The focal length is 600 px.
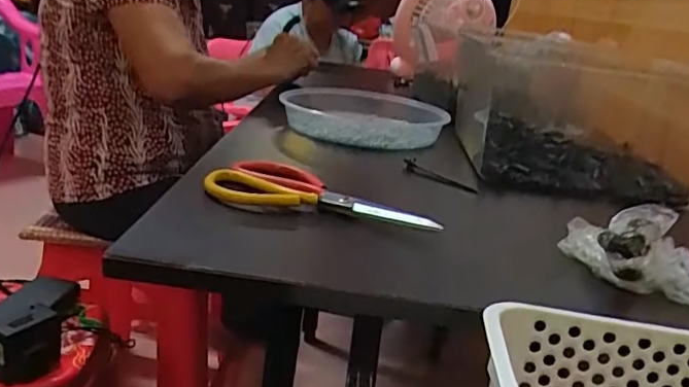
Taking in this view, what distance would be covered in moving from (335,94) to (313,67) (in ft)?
0.730

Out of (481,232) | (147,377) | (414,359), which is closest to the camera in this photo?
(481,232)

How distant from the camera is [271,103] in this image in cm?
93.6

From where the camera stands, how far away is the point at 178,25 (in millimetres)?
861

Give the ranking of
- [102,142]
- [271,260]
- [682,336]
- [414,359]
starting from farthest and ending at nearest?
1. [414,359]
2. [102,142]
3. [271,260]
4. [682,336]

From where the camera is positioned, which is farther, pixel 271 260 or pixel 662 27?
pixel 662 27

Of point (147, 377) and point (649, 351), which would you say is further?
point (147, 377)

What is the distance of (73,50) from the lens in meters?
0.950

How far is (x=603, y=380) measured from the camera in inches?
16.13

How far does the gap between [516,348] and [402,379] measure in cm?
116.4

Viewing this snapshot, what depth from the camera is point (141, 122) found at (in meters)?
0.939

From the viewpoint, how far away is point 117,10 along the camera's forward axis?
3.002ft

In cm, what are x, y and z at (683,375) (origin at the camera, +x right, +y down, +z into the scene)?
(22.7, 12.2, 40.9)

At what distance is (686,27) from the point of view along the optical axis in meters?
1.580

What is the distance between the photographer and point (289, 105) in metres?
0.855

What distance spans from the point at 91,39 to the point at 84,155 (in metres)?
0.184

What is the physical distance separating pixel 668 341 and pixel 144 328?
1380mm

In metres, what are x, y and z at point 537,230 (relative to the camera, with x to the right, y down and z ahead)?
(0.226, 0.043, 0.711)

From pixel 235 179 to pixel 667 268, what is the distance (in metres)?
0.371

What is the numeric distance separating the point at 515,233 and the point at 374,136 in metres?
0.221

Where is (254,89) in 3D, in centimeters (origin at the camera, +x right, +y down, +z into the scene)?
(-15.0, -17.4, 99.0)

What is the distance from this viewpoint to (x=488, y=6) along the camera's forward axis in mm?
1637

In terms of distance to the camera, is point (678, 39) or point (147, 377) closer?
point (147, 377)
